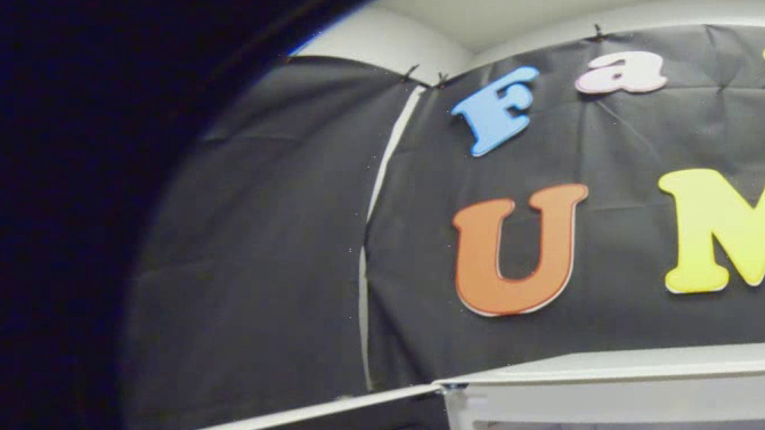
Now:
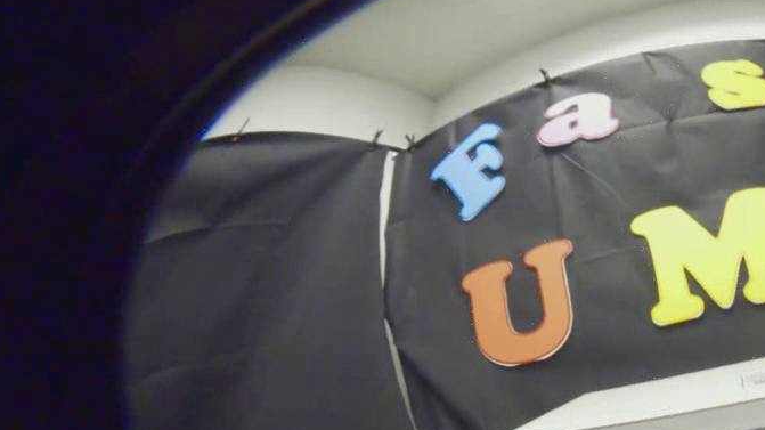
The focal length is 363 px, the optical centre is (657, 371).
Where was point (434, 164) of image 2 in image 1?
[459, 100]
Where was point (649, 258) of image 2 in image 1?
[673, 217]
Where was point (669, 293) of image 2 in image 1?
[691, 259]
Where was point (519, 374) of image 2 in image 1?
[495, 326]
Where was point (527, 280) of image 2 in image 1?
[528, 221]
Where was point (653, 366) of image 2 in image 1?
[657, 337]
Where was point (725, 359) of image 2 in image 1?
[745, 340]
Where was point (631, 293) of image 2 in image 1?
[645, 252]
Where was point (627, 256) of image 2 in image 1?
[649, 211]
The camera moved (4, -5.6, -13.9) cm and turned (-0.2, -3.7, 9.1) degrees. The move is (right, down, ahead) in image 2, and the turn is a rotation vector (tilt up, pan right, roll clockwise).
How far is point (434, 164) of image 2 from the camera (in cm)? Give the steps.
Same point in image 1: (459, 100)
Lens distortion: too large to triangulate
Depth by eye ≈ 80.1 cm
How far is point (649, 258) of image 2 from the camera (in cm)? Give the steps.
Same point in image 1: (673, 217)
Lens distortion: too large to triangulate
Depth by eye ≈ 79.6 cm
